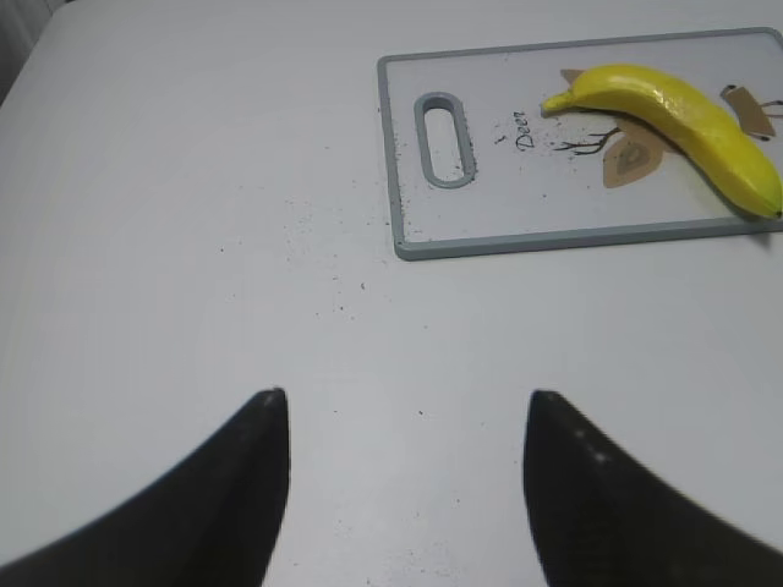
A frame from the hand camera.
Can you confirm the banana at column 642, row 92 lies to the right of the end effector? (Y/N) Y
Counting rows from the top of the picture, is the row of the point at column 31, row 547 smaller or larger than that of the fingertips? The row number is larger for the point at column 31, row 547.
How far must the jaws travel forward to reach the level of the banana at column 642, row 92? It's 37.4 cm.
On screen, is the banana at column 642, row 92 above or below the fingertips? The banana at column 642, row 92 appears above the fingertips in the 2D image.
